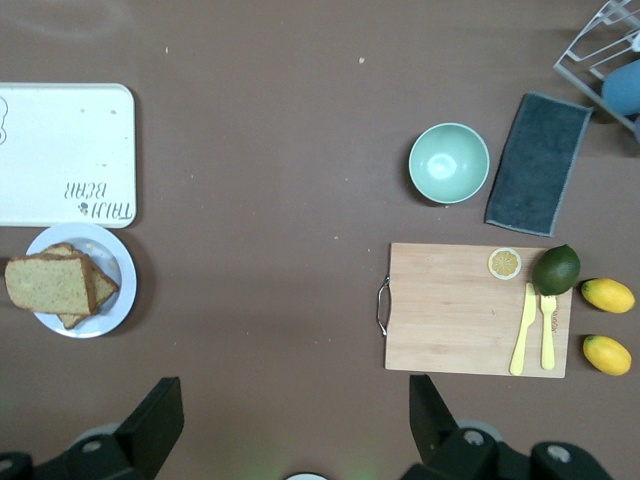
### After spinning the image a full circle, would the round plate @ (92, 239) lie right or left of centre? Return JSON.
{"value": "left"}

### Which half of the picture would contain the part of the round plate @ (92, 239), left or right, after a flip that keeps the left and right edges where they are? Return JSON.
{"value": "left"}

